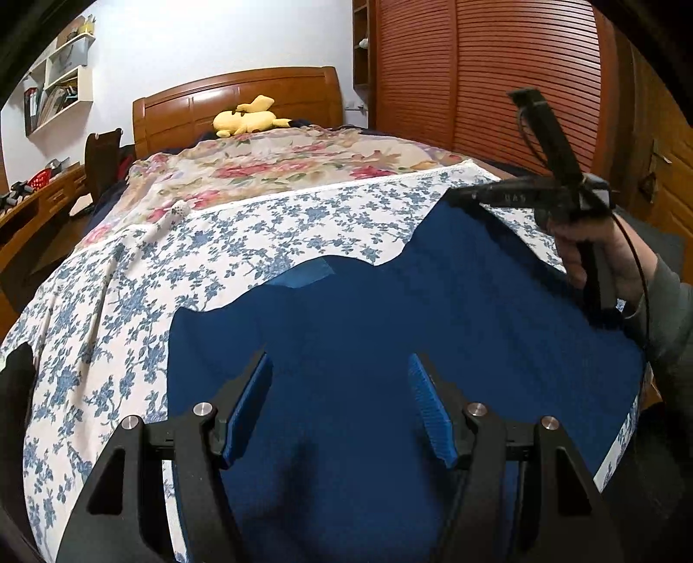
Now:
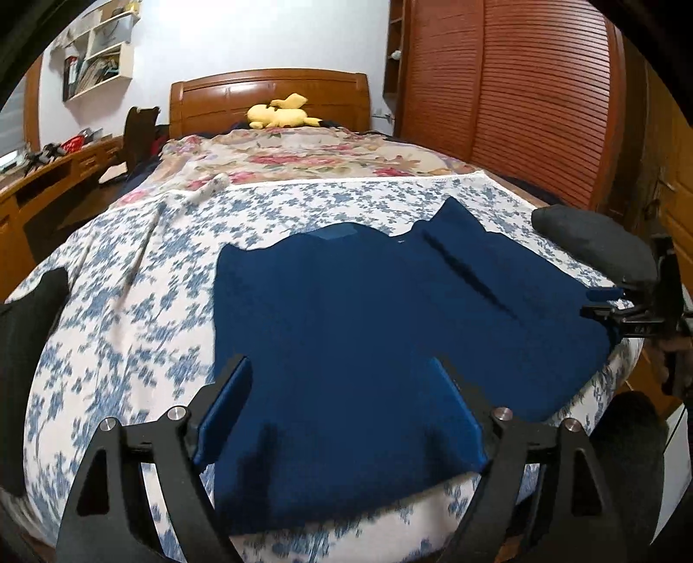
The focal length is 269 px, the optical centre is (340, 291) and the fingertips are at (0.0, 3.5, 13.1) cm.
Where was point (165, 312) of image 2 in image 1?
[125, 402]
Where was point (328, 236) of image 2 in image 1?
[297, 282]
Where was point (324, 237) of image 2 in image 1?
[292, 285]
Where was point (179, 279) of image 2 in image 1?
[135, 356]
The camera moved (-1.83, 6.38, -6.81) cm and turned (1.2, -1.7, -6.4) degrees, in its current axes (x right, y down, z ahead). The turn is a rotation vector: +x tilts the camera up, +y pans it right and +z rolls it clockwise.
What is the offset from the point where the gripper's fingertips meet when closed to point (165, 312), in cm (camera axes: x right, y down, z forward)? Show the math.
Same point in image 1: (125, 402)
Lens distortion: too large to triangulate
Depth by eye: about 24.9 cm
Right of the camera: about -19.3 cm
Down from the camera: about 2.3 cm
From the fingertips = (right, down, depth) - fingertips = (-19.3, 2.3, 24.9) - (0.0, 3.5, 13.1) = (-19.3, -1.2, 11.8) cm
If I closed now, would that point be between the fingertips? no
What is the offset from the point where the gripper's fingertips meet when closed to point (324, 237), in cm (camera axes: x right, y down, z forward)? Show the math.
Same point in image 1: (292, 285)
Lens distortion: small
Without the rotation = (292, 285) rotated by (-1.2, 1.7, 6.4) degrees = (301, 286)
Shift in y = 286 - 237 = 49 px
Pixels from centre = 286 - 291 = -5 px
Depth = (focal length * move down - pixels from centre * move ahead) / shift = (269 * 6.38 - (-5) * (-6.81)) / 49 = (1716.22 - 34.05) / 49 = 1682.17 / 49 = 34.3 cm
Right of the camera: about -2.2 cm
Down from the camera: about -7.1 cm
From the fingertips = (right, down, depth) - fingertips = (-2.2, -7.1, 34.3) - (0.0, 3.5, 13.1) = (-2.2, -10.6, 21.2) cm
If I closed now, would that point be between the fingertips? no
